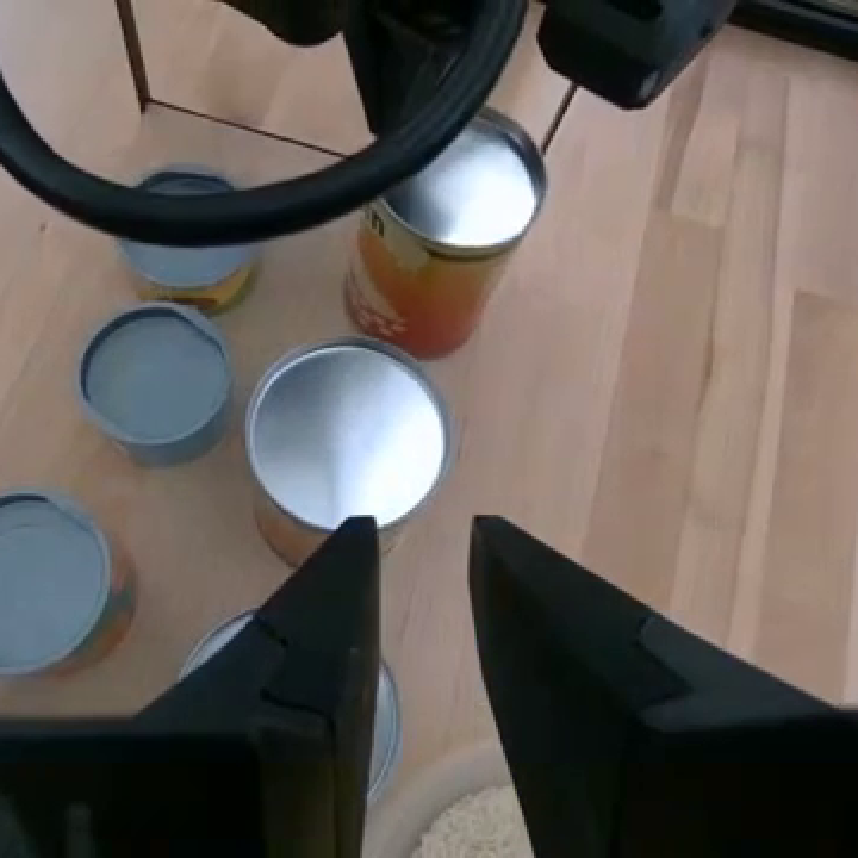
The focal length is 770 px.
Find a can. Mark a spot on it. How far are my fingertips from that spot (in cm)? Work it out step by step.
Where the fingertips would meet: at (442, 557), depth ≈ 10.9 cm
Can: at (346, 425), depth ≈ 25.4 cm
Forward = object depth - fingertip depth = 25.4 - 10.9 = 14.5 cm
Right of the fingertips ≈ -1.7 cm
Down from the fingertips ≈ -1.9 cm
Total distance = √(forward² + right² + down²) = √(14.5² + (-1.7)² + (-1.9)²) = 14.7 cm
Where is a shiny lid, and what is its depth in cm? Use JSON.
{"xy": [468, 203], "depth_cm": 28.6}
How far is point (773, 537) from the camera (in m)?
0.404
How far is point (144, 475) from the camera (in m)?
0.342
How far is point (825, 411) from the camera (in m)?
0.431
